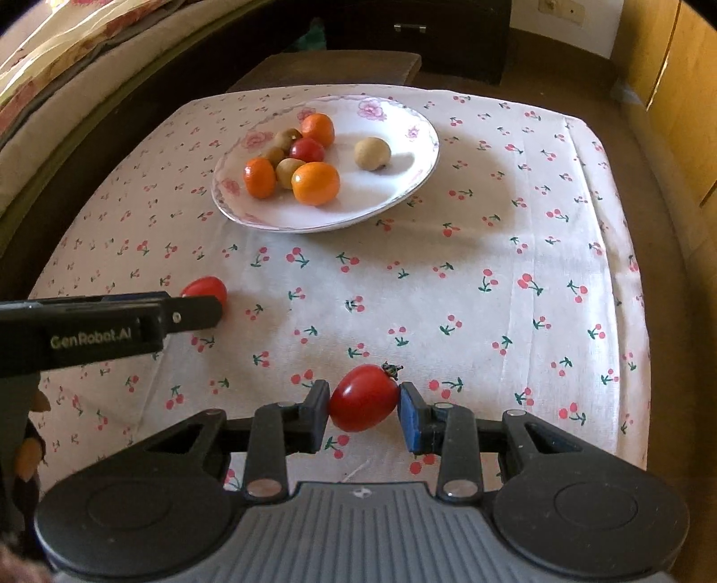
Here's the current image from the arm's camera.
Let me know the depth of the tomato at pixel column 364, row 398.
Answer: 5.2 inches.
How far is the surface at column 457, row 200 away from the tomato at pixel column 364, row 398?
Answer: 7.1 inches.
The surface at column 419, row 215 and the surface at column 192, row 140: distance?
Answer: 12.1 inches.
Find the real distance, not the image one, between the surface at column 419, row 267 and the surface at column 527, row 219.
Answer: 3.9 inches.
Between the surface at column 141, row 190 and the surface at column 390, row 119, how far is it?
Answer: 11.0 inches.
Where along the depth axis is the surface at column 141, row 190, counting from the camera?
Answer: 11.8 inches.
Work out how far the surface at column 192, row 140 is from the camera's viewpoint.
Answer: 13.3 inches.
